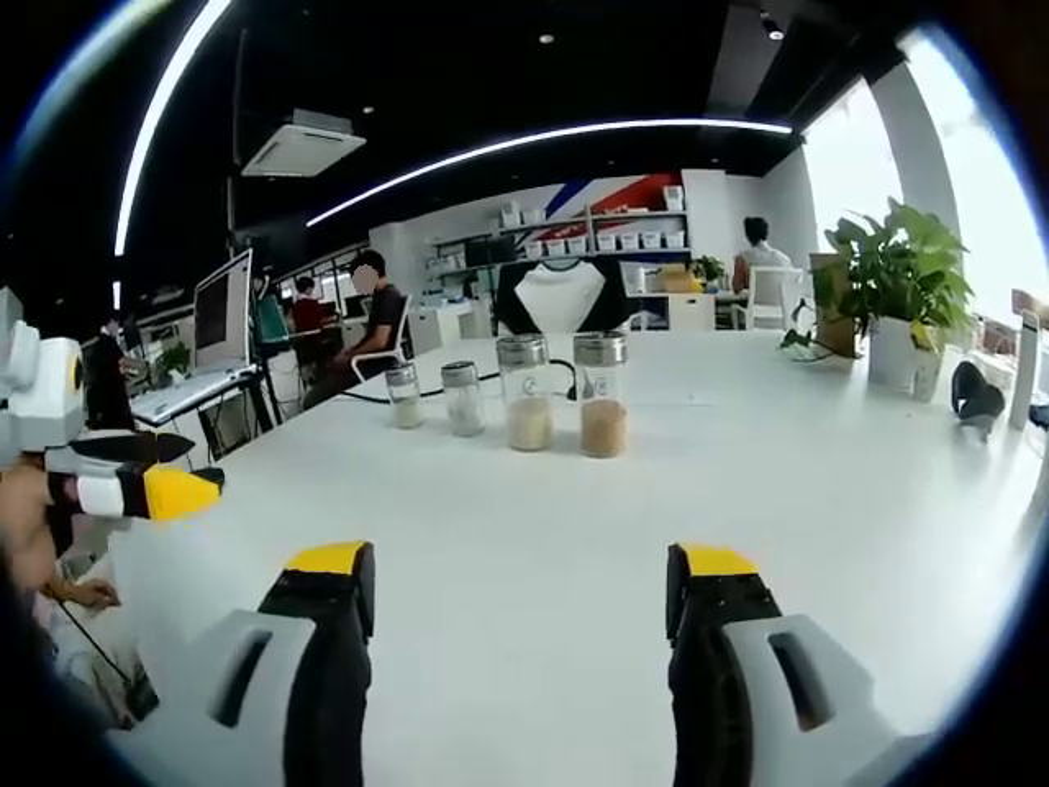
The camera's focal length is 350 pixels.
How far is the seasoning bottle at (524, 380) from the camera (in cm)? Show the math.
Real size ≈ 12.7 cm
Endpoints: (521, 337), (529, 450)
Size in the image = √((529 - 521)² + (450 - 337)²) = 113 px
Depth = focal length × real size / size in the image = 350 × 12.7 / 113 = 39.3 cm
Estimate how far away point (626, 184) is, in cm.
446.5
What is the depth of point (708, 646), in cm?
5.0
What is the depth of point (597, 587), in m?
0.196
